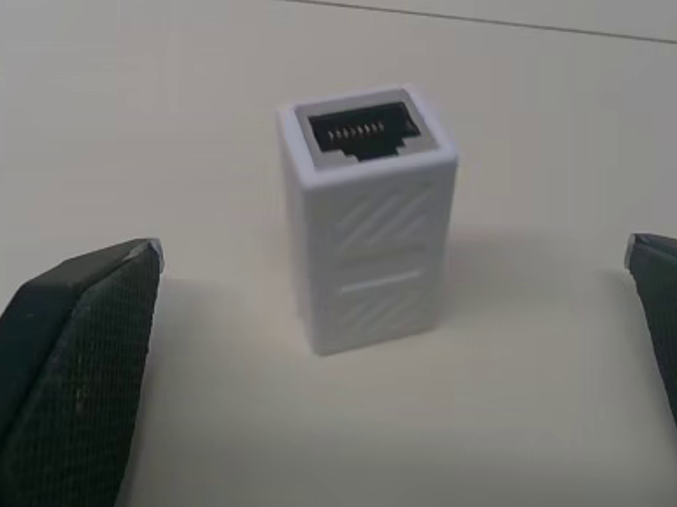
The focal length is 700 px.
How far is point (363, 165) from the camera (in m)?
0.082
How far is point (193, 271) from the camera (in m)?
0.108
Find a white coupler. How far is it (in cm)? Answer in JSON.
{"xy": [369, 221], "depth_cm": 8.6}
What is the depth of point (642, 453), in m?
0.090
